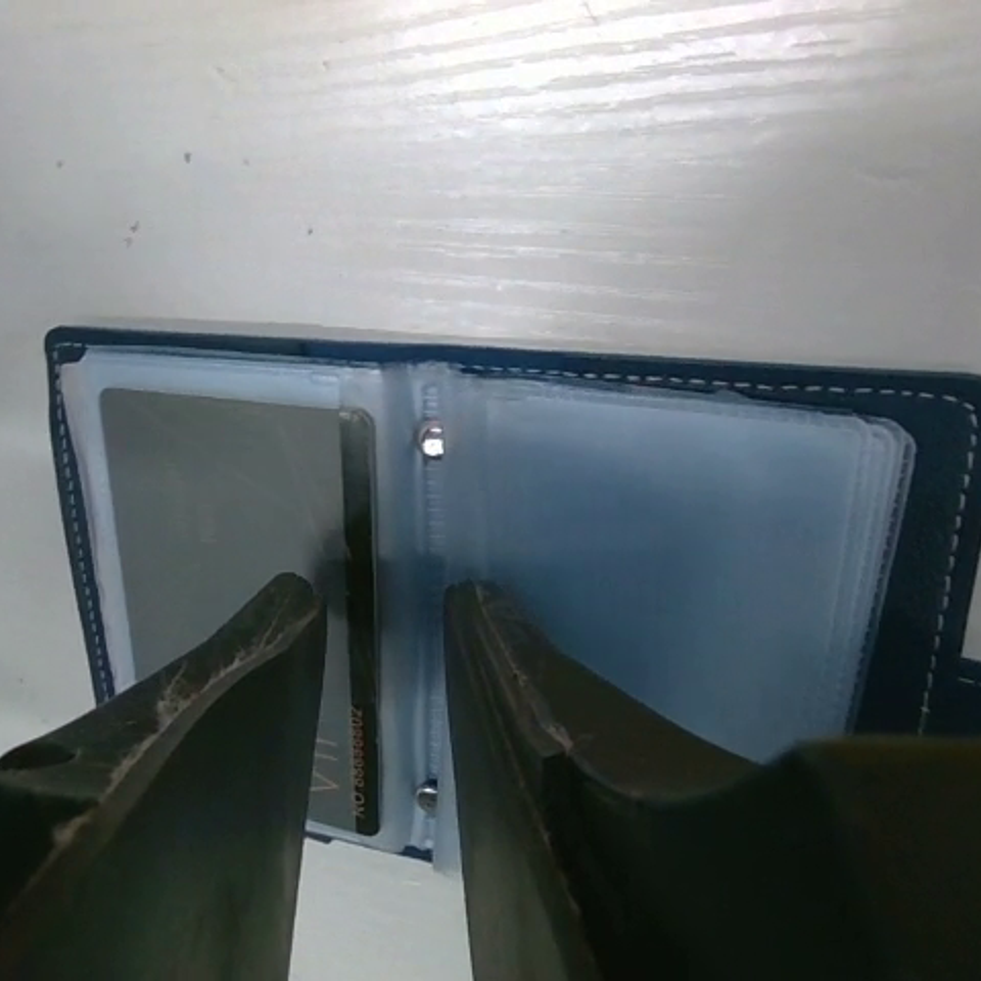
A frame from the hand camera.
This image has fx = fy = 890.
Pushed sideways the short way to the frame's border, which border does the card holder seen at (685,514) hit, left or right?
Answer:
right
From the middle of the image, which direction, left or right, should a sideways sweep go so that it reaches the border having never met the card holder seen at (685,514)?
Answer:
left
